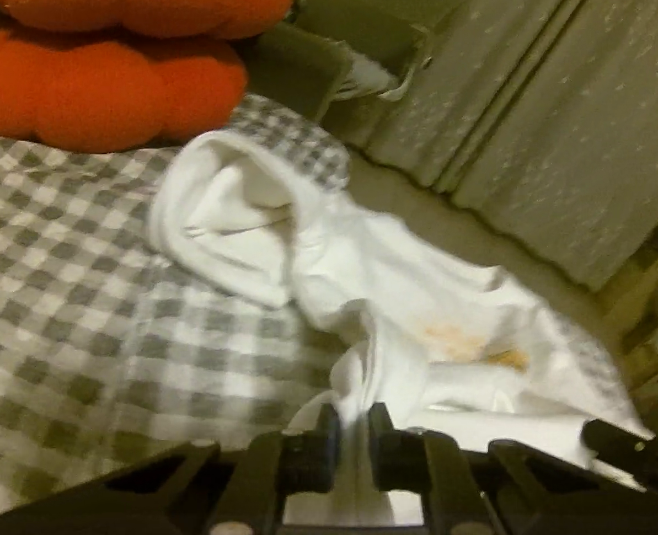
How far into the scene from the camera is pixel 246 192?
0.945 ft

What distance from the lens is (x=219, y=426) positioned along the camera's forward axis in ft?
0.622

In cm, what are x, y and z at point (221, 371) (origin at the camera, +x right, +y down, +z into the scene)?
(-5.9, 5.6, 21.5)

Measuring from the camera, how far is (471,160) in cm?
177.3

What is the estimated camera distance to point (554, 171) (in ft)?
5.613

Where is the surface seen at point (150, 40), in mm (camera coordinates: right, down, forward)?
(-179, -232, 341)

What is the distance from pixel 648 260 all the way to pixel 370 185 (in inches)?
63.52

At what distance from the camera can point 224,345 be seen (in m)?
0.229

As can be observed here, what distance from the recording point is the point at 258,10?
0.370 meters

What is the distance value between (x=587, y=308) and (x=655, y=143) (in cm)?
97.1

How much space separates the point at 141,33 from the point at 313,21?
1.213 metres

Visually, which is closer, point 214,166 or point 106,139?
point 214,166

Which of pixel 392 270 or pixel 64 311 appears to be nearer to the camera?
pixel 64 311

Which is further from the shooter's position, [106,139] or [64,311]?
[106,139]

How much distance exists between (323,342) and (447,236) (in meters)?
1.423

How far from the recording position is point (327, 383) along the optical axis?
23.9 centimetres

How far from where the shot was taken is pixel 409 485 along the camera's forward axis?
94 mm
